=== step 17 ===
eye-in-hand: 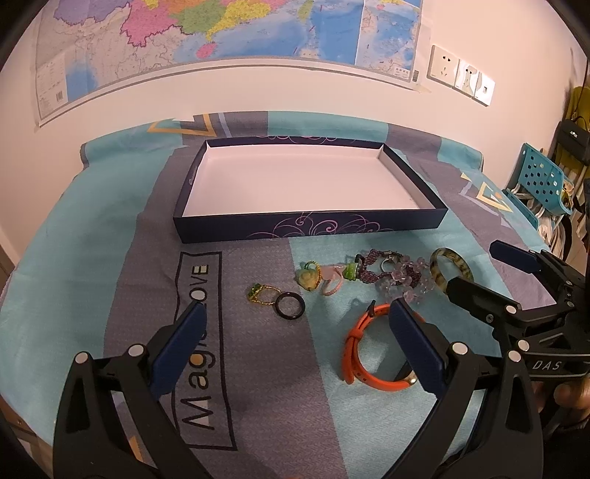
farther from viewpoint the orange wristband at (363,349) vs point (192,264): Point (192,264)
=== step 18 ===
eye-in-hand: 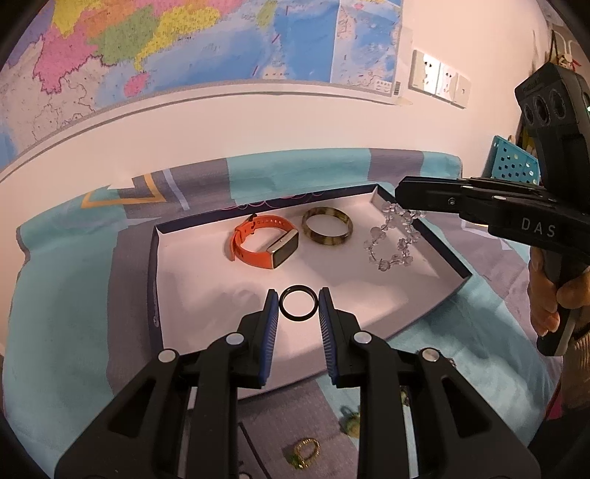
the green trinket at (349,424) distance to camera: 11 centimeters
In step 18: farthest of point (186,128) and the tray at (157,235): Point (186,128)
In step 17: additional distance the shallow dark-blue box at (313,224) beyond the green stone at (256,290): 4 centimeters
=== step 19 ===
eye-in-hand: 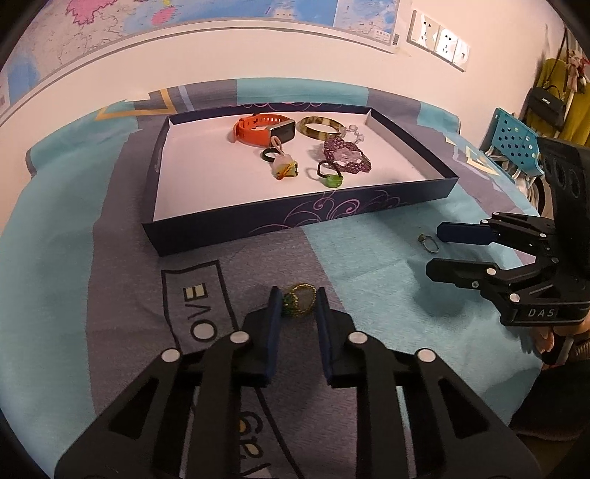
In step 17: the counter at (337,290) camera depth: 18 centimeters
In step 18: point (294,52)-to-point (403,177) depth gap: 21 centimeters
